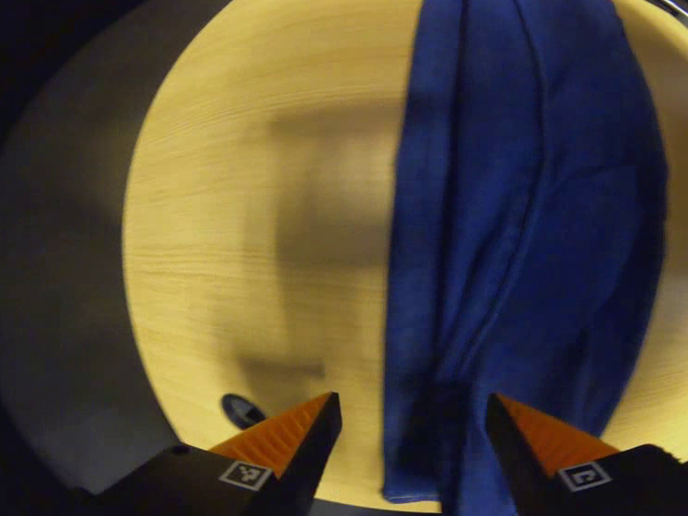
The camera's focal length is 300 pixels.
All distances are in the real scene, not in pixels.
Prompt: Find the distance between pixel (344, 480) and pixel (227, 211).
Response: about 12.4 inches

Prompt: how far away is the wooden table near (239, 222) from the camera in this shot
Not visible? Then just say "skip".
Response: about 8.4 inches

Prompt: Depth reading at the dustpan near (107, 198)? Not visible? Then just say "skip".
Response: skip

Prompt: what depth is pixel (302, 444) at
Response: about 3.8 inches

